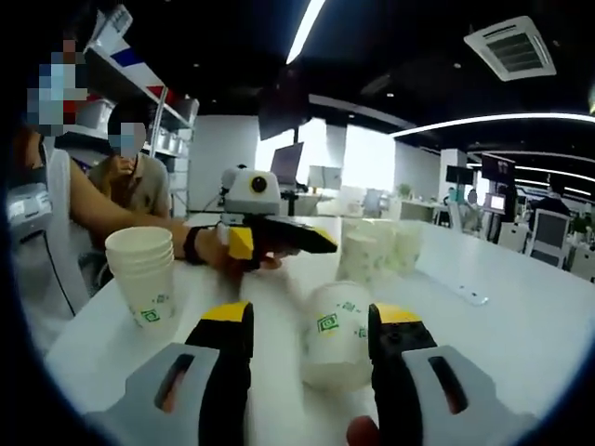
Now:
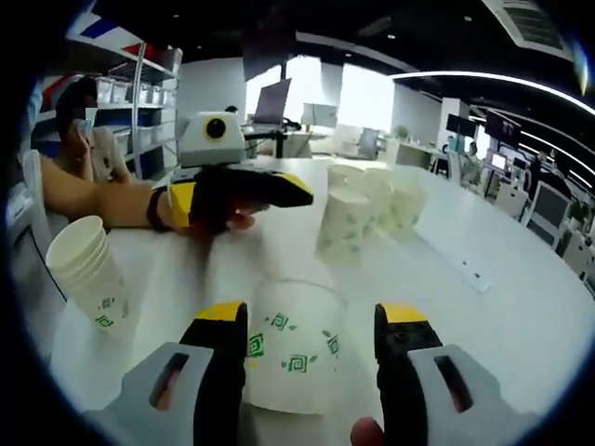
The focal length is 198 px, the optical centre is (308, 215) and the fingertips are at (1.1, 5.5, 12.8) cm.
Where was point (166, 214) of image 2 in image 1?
[207, 249]
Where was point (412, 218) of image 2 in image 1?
[414, 257]
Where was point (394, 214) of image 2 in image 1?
[397, 253]
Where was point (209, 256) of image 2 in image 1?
[240, 288]
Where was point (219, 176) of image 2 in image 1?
[261, 224]
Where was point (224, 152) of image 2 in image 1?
[264, 205]
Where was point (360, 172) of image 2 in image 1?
[368, 223]
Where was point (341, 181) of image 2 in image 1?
[354, 229]
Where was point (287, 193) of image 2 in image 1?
[316, 242]
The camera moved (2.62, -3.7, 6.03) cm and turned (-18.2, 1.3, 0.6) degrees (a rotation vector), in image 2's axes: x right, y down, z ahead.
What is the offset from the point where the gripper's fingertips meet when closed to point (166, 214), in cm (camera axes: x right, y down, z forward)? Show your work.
Same point in image 1: (207, 249)
Lens distortion: too large to triangulate
Depth ≈ 24.8 cm
Right of the camera ≈ -21.8 cm
Down from the camera ≈ -0.3 cm
From the fingertips = (right, down, depth) - fingertips = (-21.8, -0.3, 24.8) - (1.1, 5.5, 12.8) = (-22.9, -5.8, 12.0) cm
Would the fingertips close on that exact spot? no
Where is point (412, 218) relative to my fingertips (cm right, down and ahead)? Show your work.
Same point in image 1: (414, 257)
Lens distortion: too large to triangulate
Depth ≈ 28.4 cm
Right of the camera ≈ 16.5 cm
Down from the camera ≈ 0.5 cm
From the fingertips = (right, down, depth) - fingertips = (16.5, 0.5, 28.4) - (1.1, 5.5, 12.8) = (15.4, -5.0, 15.6) cm
Would the fingertips close on that exact spot? no
